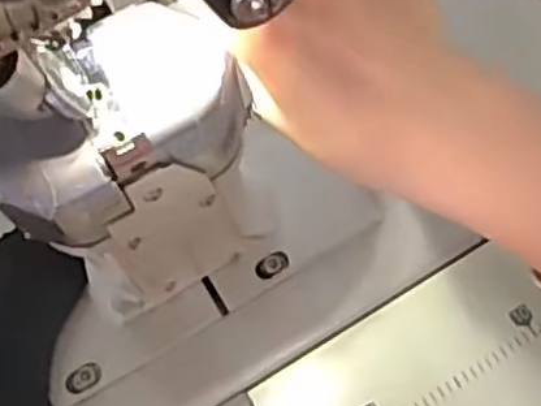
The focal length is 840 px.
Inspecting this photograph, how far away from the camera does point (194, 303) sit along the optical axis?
449 mm

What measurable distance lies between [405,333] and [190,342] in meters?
0.11

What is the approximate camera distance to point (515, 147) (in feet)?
0.92

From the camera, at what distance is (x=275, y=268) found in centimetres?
45.2

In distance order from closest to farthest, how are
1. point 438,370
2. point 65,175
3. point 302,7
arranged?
point 302,7 < point 65,175 < point 438,370

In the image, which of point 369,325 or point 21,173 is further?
point 369,325

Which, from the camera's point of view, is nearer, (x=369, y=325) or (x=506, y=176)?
(x=506, y=176)

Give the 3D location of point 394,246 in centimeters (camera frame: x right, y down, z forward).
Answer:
(6.8, 2.4, 45.3)

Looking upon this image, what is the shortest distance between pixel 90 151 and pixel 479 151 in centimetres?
13.3

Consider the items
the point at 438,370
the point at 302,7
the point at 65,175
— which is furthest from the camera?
the point at 438,370

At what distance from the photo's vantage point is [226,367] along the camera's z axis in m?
0.45

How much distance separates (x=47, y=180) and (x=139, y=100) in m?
0.04

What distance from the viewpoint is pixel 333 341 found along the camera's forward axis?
0.45 meters

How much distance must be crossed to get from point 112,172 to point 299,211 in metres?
0.17

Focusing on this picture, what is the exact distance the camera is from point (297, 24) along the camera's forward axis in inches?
10.37

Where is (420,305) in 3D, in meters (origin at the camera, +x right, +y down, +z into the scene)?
(0.081, 0.055, 0.443)

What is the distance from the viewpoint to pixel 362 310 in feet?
1.47

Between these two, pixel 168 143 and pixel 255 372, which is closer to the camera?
pixel 168 143

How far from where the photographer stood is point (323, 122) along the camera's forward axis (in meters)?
0.28

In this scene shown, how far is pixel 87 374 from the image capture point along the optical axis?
443 millimetres

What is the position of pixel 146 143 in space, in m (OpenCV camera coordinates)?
(-0.043, -0.021, 0.302)

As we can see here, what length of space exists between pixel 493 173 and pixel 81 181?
0.14 metres

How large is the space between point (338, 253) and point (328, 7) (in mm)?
211
